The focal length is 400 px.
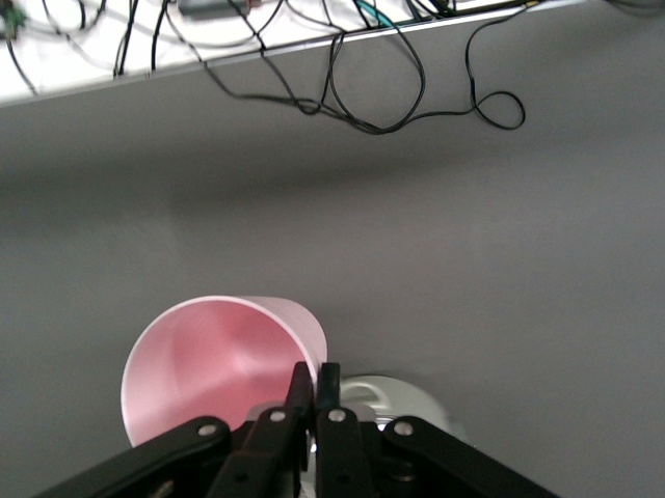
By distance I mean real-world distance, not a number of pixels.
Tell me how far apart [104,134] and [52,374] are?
1.183 ft

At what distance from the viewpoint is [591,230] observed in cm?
57.5

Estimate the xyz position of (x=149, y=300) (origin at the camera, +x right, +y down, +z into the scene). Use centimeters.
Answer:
(-27.1, 7.2, 58.1)

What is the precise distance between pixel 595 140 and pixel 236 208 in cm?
52.0

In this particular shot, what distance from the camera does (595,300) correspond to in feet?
1.911

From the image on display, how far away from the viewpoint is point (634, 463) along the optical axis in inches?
23.66

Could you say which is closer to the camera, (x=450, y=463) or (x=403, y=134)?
(x=450, y=463)

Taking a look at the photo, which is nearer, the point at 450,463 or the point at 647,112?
the point at 450,463

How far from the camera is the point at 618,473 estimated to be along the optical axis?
23.71 inches

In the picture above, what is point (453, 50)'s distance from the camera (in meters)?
0.557

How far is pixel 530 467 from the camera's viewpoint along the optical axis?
60.1cm

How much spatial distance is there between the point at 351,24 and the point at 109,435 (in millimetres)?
694

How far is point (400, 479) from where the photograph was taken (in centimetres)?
10.7

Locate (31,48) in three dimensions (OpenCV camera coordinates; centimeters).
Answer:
(-42.1, -28.1, 55.3)

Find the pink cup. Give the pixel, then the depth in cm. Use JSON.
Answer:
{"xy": [213, 362], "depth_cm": 19.2}

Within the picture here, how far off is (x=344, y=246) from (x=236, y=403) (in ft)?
1.299

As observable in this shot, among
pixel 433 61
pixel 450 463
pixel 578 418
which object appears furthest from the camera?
pixel 578 418

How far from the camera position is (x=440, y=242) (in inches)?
22.71
